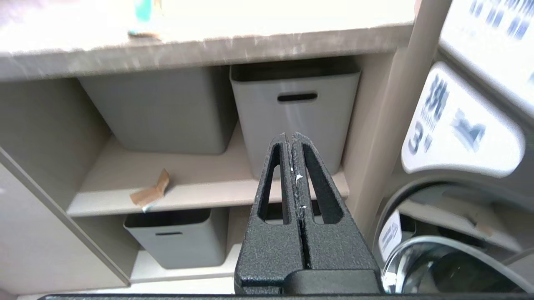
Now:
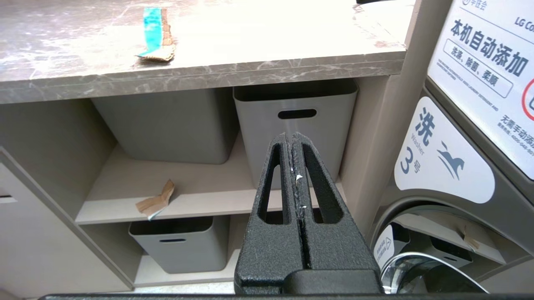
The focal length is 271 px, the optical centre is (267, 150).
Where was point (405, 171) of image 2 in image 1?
[414, 150]
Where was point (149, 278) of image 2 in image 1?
[146, 274]
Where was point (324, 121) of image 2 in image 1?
[326, 104]
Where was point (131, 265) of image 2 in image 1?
[126, 260]
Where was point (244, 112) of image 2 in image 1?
[242, 95]
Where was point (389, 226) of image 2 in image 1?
[395, 212]
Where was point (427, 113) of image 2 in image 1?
[440, 81]
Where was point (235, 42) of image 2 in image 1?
[231, 16]
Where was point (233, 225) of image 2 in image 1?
[232, 218]
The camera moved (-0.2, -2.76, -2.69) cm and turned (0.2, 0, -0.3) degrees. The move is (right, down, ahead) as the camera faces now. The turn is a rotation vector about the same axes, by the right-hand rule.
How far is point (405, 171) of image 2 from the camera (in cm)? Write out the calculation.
In image 1: (414, 150)
Lens distortion: small
With the camera's turn undone = (414, 150) rotated by (-0.2, 0, 0.3) degrees = (414, 152)
Disparity in y = 152 - 171 = -19 px
Pixels from centre = 152 - 150 = 2 px
Depth = (focal length * move down - pixels from centre * move ahead) / disparity = (271 * (-2.76) - 2 * (-2.69)) / (-19) = (-747.96 - (-5.38)) / (-19) = -742.58 / (-19) = 39.1 cm
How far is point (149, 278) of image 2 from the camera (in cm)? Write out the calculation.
In image 1: (146, 274)
Lens distortion: small
With the camera's turn undone = (146, 274) rotated by (-0.2, 0, 0.3) degrees = (145, 275)
Disparity in x = 145 - 149 = -4 px, too small to triangulate
Estimated depth ~ 98.3 cm
